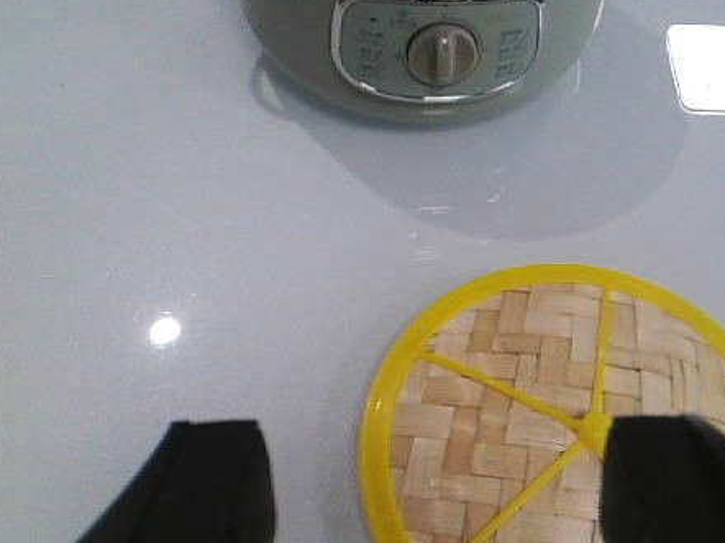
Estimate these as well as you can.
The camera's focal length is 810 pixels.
> Check the photo: how much farther is the point at 179,63 than the point at 427,419?
Looks like 17.1 centimetres.
> Which would the camera see as farther away: the point at 15,305 or the point at 576,122?
The farther one is the point at 576,122.
> From the camera's point of view, which is nearer: the point at 704,476 or the point at 53,140?
The point at 704,476 is nearer.
> Guess how far the point at 622,23 is from the lens.
Roughly 59.9 centimetres.
> Tell me how far it is between the point at 53,140 and the point at 179,63.
approx 10.1 centimetres
